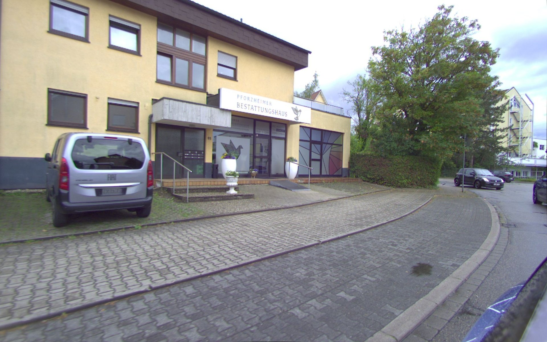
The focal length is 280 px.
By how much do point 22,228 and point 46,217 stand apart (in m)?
0.72

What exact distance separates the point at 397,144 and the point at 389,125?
1302 millimetres

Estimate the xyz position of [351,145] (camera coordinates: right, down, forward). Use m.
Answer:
(6.52, -1.72, 22.53)

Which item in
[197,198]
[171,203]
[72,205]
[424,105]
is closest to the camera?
[72,205]

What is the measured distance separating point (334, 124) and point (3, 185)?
51.8 feet

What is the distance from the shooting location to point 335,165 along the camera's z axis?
18.7 m

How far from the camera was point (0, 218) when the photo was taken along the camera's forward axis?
571cm

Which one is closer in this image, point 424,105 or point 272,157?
point 272,157

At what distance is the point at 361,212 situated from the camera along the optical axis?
8.29 m

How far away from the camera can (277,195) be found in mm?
10550

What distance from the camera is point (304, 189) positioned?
12.2m

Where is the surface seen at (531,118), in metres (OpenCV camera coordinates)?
(50.45, -9.17, 54.45)

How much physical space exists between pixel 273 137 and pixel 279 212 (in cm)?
904

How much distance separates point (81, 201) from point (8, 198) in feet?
12.9

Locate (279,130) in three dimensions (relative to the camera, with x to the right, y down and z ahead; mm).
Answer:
(513, -1932, 15134)

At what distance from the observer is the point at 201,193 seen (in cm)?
910

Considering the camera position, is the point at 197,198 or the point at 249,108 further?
the point at 249,108

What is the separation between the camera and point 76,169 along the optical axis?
210 inches

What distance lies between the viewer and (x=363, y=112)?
1028 inches

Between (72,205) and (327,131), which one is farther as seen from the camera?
(327,131)

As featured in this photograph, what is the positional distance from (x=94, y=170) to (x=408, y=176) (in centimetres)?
1587

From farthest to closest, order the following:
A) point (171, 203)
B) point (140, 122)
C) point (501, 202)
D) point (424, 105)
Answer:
point (424, 105)
point (501, 202)
point (140, 122)
point (171, 203)

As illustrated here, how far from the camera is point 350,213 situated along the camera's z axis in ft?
26.2
